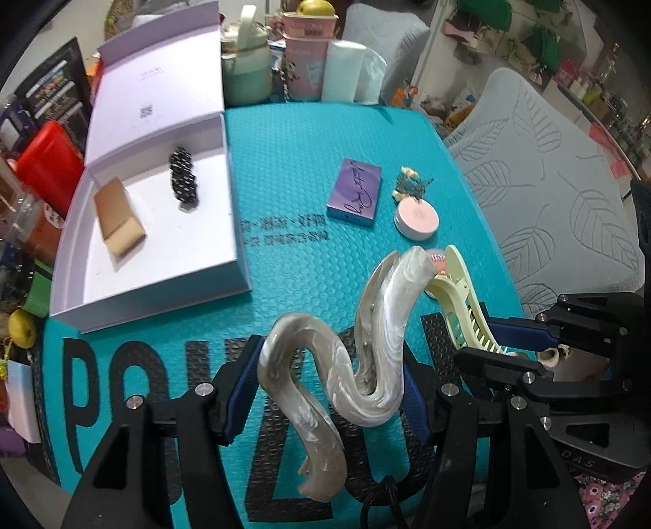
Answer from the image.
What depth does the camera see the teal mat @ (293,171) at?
The camera is separated from the teal mat @ (293,171) by 29cm.
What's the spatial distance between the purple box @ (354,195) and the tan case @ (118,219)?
The distance separating the purple box @ (354,195) and the tan case @ (118,219) is roughly 26cm.
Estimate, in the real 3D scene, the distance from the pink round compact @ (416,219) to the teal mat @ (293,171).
A straight line from the pink round compact @ (416,219) to the teal mat @ (293,171) would be 16cm long.
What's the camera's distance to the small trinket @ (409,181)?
The depth at the small trinket @ (409,181) is 26cm.
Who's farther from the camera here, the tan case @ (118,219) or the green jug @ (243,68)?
Comparing how far the tan case @ (118,219) and the green jug @ (243,68) are from the camera, the farther is the green jug.
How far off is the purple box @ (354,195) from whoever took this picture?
Along the camera's viewing axis, the purple box @ (354,195) is 26cm out.
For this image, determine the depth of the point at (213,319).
From where the picture was taken, the point at (213,319) is about 21cm away.
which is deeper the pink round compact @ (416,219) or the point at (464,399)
Seen from the camera, of the pink round compact @ (416,219) and the point at (464,399) the further one is the pink round compact @ (416,219).
